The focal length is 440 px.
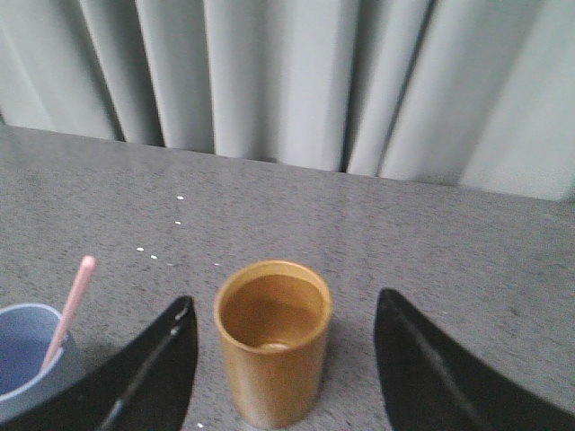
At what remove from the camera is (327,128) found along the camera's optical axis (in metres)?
0.586

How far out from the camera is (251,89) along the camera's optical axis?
59.3 centimetres

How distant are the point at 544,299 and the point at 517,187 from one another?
0.189 metres

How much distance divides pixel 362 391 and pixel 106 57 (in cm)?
51.3

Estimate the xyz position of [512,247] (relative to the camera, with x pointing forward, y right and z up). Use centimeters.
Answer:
(52.8, 27.0, -5.0)

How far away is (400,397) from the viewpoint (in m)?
0.096

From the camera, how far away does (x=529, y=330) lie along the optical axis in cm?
44.5

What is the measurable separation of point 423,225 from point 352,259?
0.360 feet

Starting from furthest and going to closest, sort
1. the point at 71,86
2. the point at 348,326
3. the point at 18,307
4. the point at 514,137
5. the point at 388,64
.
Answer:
the point at 71,86
the point at 514,137
the point at 388,64
the point at 348,326
the point at 18,307

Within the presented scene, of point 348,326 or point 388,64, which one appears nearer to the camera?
point 348,326

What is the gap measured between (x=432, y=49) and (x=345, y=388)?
365 mm

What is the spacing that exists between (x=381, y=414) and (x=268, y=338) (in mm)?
116

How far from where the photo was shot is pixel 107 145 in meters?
0.679

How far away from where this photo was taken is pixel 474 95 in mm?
543

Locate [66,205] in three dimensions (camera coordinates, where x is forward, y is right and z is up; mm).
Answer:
(580, -283, 0)

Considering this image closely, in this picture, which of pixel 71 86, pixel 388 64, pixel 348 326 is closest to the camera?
pixel 348 326

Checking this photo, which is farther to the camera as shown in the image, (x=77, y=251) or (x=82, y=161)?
(x=82, y=161)

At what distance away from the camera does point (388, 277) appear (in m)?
0.494

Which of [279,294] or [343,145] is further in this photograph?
[343,145]

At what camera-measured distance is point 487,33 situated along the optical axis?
1.586ft

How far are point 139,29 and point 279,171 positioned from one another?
266mm

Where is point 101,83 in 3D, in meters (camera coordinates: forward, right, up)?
(0.642, -0.264, 0.176)

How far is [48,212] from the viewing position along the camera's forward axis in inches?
22.44
